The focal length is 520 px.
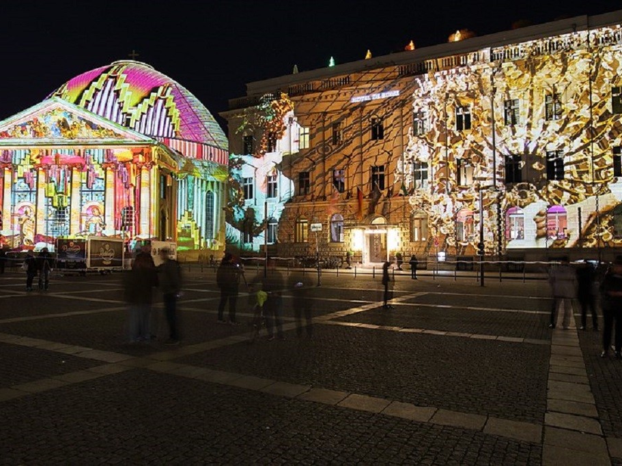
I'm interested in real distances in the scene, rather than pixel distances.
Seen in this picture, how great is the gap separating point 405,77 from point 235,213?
70.9 ft

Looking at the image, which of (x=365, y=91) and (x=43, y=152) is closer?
(x=365, y=91)

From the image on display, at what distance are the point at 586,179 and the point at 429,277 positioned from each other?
14789 millimetres

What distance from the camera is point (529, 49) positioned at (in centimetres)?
4075

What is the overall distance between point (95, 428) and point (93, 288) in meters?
19.8

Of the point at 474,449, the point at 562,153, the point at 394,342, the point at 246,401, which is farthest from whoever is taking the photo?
the point at 562,153

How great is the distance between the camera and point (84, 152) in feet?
197

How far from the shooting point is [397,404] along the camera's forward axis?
6642 mm

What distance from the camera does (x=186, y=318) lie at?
14082 millimetres

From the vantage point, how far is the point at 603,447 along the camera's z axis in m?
5.32

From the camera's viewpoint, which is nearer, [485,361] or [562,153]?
[485,361]

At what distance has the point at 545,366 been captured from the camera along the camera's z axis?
895 cm

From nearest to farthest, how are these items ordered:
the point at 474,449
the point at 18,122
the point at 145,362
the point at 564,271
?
the point at 474,449 < the point at 145,362 < the point at 564,271 < the point at 18,122

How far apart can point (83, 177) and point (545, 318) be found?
2259 inches

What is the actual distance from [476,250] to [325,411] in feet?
123

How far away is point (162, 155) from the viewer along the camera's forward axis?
2467 inches

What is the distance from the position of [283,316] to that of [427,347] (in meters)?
5.36

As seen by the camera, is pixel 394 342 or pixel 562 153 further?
pixel 562 153

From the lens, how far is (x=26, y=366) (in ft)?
27.4

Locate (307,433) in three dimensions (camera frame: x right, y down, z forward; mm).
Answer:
(-38, 2167, 5590)

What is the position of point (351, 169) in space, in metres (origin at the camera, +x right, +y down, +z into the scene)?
(3.76, -5.84, 47.73)

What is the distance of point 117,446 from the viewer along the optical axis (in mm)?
5146

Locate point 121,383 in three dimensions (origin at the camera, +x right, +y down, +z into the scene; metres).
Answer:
(-2.79, 2.21, 7.56)
